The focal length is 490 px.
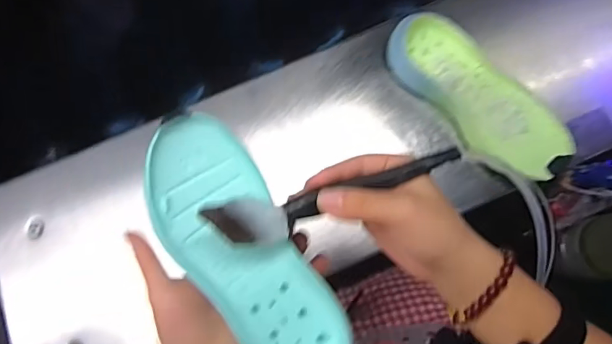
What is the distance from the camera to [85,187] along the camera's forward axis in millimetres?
560

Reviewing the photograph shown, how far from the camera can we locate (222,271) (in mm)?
342

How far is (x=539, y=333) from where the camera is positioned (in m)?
0.325

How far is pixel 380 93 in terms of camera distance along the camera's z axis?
570mm

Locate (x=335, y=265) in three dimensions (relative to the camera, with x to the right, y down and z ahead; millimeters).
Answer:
(32, 101, 534)

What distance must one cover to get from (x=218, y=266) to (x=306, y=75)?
1.000 ft

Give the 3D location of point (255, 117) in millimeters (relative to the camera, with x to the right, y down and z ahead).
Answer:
(-58, -62, 564)

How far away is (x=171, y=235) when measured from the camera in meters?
0.339

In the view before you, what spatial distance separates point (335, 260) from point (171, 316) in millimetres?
232

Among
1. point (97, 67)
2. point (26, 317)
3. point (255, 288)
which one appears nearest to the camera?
point (255, 288)

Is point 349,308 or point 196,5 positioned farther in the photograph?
point 196,5

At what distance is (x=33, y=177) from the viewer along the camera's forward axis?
0.561m

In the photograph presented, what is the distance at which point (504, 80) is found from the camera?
0.539 metres

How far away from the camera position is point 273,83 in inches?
22.69

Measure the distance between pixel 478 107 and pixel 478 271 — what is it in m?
0.274

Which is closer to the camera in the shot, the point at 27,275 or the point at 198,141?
the point at 198,141

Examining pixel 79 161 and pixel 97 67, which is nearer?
pixel 79 161

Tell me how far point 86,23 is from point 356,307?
48.1 centimetres

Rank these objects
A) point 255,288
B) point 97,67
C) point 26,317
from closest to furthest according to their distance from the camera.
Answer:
point 255,288
point 26,317
point 97,67

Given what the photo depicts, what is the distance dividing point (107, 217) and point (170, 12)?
0.919 ft

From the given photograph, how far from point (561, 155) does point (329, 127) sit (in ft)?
0.812

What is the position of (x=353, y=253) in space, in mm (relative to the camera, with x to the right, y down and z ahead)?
(51, 88, 534)

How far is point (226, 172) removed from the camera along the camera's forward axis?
358 mm
